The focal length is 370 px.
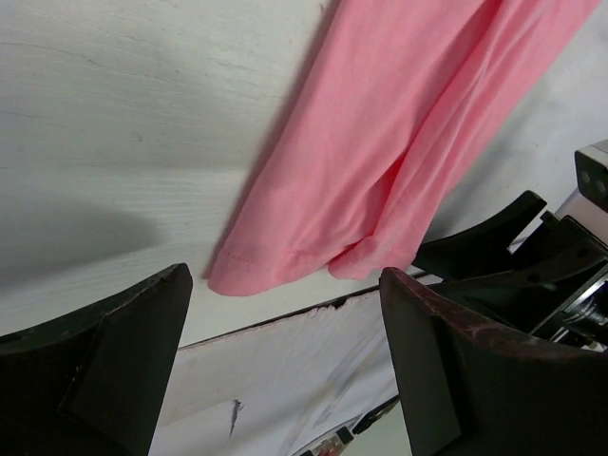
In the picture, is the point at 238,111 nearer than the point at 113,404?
No

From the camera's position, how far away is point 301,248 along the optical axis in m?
0.210

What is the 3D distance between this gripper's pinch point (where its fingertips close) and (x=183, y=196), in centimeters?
5.1

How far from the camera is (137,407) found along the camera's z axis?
104 millimetres

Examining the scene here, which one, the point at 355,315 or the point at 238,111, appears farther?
the point at 355,315

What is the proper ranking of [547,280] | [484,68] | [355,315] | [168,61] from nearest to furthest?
[168,61] < [484,68] < [547,280] < [355,315]

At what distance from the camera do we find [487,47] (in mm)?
181

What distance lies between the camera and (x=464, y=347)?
0.075 m

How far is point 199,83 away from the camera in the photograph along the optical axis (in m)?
0.124

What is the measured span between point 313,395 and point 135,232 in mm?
414

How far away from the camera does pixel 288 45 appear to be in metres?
0.134

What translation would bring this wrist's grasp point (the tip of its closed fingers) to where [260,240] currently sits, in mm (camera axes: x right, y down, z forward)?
(-12, -12, 34)

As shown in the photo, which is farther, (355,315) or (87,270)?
(355,315)

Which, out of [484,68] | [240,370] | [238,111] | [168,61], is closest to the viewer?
[168,61]

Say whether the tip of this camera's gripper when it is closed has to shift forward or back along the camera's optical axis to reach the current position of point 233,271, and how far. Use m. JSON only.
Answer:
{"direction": "forward", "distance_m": 0.037}

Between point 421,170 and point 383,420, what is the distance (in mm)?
1045

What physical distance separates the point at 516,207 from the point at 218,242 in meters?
0.260

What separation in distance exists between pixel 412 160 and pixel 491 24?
0.241ft

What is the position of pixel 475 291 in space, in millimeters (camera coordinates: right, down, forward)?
(130, 43, 269)

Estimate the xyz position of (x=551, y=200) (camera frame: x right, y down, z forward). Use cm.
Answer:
(39.1, -4.7, 56.7)

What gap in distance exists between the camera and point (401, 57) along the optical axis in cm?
16.6

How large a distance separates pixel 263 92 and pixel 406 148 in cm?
9.8

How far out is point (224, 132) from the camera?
0.142 metres

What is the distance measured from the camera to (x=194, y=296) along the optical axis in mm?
197

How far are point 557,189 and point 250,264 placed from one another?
0.541m

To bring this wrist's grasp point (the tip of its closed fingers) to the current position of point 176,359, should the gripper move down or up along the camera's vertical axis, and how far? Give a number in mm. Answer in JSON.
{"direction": "down", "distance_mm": 60}

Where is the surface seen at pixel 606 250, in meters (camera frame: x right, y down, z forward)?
(0.211, 0.013, 0.252)
